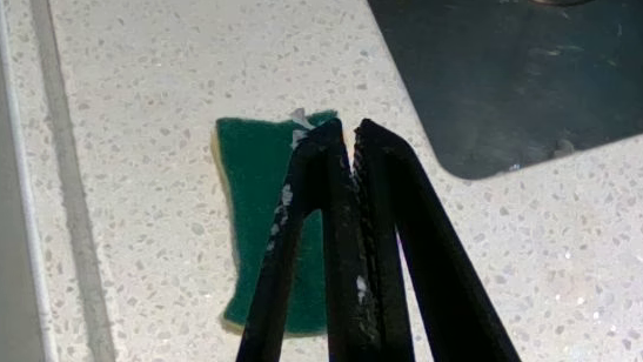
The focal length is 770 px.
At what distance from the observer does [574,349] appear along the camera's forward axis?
308mm

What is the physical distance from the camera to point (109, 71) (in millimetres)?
354

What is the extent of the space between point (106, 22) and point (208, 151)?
8.7 centimetres

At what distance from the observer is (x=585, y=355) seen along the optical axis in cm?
30.7

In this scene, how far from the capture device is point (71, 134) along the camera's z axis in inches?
13.31

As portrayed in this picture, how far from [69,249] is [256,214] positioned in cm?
7.7

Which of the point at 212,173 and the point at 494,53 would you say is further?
the point at 494,53

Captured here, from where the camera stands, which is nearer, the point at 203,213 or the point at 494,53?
the point at 203,213

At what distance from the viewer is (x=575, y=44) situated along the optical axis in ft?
2.162

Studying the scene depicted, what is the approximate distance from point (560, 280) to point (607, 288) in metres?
0.019

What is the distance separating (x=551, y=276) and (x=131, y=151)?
0.189m

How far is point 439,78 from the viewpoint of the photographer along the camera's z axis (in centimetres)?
63.0

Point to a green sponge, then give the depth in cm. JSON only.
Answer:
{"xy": [254, 209], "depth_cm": 32.3}

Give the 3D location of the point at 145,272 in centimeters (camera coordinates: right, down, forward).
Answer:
(-7.5, 3.8, 31.6)

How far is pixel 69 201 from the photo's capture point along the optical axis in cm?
31.2

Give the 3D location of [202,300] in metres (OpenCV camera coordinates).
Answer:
(-0.050, 0.049, 0.312)

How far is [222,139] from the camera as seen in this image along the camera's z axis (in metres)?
0.336
